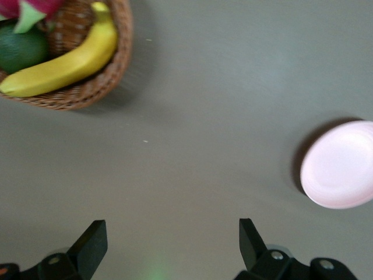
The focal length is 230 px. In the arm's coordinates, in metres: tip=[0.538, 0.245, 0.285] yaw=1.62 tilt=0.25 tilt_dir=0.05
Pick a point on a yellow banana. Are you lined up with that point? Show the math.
Yellow banana: pixel (64, 65)
Spot straight below the gripper: (180, 118)
Gap right in the picture ≈ -0.169 m
Gap up in the picture ≈ 0.102 m
Picture right, in the arm's axes = (cos(yaw), sin(yaw)) = (cos(1.62), sin(1.62)) = (-0.049, 0.999)
Picture up, in the arm's axes = (-sin(yaw), cos(yaw)) = (-0.999, -0.049)
Move = gap right · picture right + gap up · picture up = -0.169 · (-0.049, 0.999) + 0.102 · (-0.999, -0.049) = (-0.094, -0.174) m
Target = tip + move = (0.538, 0.245) + (-0.094, -0.174) = (0.444, 0.071) m
Length of the move = √((-0.094)² + (-0.174)²) = 0.198 m
Lined up (within 0.02 m)? 0.198 ≥ 0.02, so no
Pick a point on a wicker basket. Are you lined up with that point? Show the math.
Wicker basket: pixel (119, 65)
Spot straight below the gripper: (180, 118)
Gap right in the picture ≈ -0.084 m
Gap up in the picture ≈ 0.101 m
Picture right, in the arm's axes = (cos(yaw), sin(yaw)) = (cos(1.62), sin(1.62)) = (-0.049, 0.999)
Picture up, in the arm's axes = (-sin(yaw), cos(yaw)) = (-0.999, -0.049)
Move = gap right · picture right + gap up · picture up = -0.084 · (-0.049, 0.999) + 0.101 · (-0.999, -0.049) = (-0.097, -0.089) m
Target = tip + move = (0.538, 0.245) + (-0.097, -0.089) = (0.441, 0.156) m
Length of the move = √((-0.097)² + (-0.089)²) = 0.132 m
Lined up (within 0.02 m)? 0.132 ≥ 0.02, so no
